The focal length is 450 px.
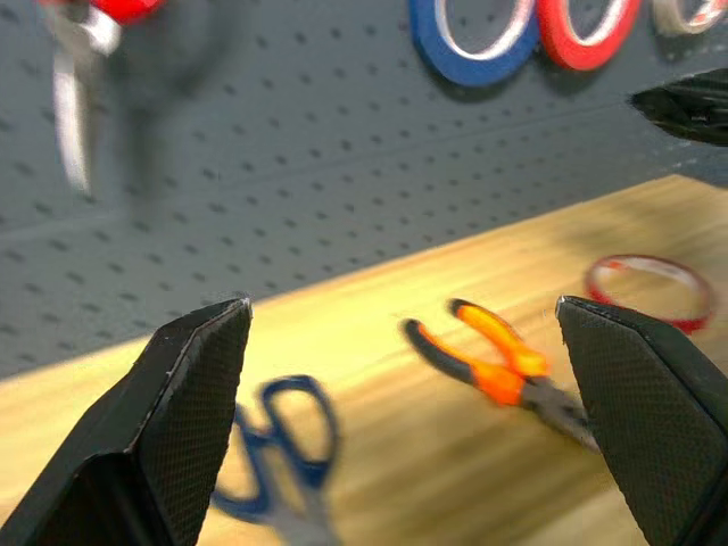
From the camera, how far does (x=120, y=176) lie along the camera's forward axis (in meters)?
0.27

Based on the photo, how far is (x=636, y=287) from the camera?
0.35 metres

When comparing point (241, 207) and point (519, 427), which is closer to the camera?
point (519, 427)

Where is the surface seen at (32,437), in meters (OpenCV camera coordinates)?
(-0.199, 0.096, 0.271)

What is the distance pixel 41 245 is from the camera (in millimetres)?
277

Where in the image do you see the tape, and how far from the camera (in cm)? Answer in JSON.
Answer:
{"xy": [651, 290], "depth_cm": 34.4}

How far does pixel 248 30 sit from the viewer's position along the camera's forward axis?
260 millimetres

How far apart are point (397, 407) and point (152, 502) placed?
22.6 centimetres

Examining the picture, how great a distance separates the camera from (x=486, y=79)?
0.33 metres

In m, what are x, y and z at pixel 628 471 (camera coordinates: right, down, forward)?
(0.047, 0.034, 0.077)

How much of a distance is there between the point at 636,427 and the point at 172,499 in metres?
0.08

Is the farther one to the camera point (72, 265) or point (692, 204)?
point (692, 204)

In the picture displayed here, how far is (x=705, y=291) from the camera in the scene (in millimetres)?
333

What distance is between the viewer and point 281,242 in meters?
0.34

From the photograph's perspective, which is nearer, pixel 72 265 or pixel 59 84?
pixel 59 84

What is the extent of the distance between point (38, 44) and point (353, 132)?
0.606 feet

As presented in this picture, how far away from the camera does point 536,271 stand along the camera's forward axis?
380mm

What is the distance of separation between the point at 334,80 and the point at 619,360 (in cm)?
26.7
